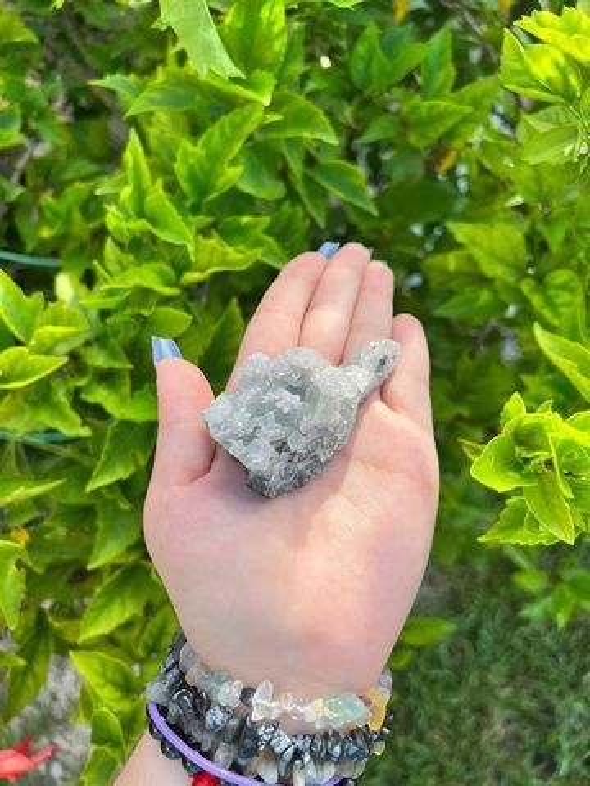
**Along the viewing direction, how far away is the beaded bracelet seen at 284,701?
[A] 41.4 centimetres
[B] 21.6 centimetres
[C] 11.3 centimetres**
[A] 41.4 centimetres

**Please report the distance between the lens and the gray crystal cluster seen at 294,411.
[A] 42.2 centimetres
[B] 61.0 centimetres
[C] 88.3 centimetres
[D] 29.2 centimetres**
[A] 42.2 centimetres

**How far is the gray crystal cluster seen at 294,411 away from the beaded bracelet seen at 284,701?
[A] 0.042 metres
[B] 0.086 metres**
[B] 0.086 metres

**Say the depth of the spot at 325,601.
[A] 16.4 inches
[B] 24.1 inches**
[A] 16.4 inches

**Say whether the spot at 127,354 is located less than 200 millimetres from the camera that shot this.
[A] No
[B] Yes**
[A] No

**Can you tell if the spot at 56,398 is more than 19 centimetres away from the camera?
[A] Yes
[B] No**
[A] Yes

